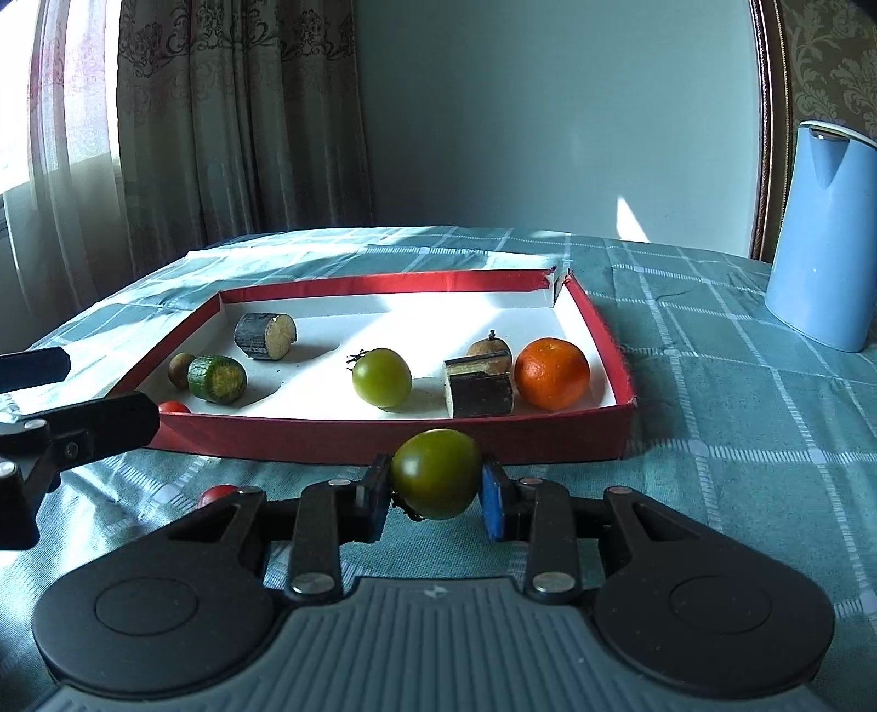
Which side of the orange fruit seen at (552,372), left or right, should a spoon go if it must sit between the orange fruit seen at (552,372) and the brown round fruit seen at (178,369) in the picture?
A. right
B. left

B

Assuming the brown round fruit seen at (178,369) and the green tomato seen at (437,468) were identical in real size, which would cover more pixels, the brown round fruit seen at (178,369) or the green tomato seen at (437,468)?
A. the brown round fruit
B. the green tomato

B

Relative to the brown round fruit seen at (178,369), does the green tomato seen at (437,468) belong to the background or the foreground of the shot?
A. the foreground
B. the background

A

Suppose something hits the brown round fruit seen at (178,369) on the side opposite the orange fruit seen at (552,372). Does the brown round fruit seen at (178,369) move right or left in the image?
A. right
B. left

A

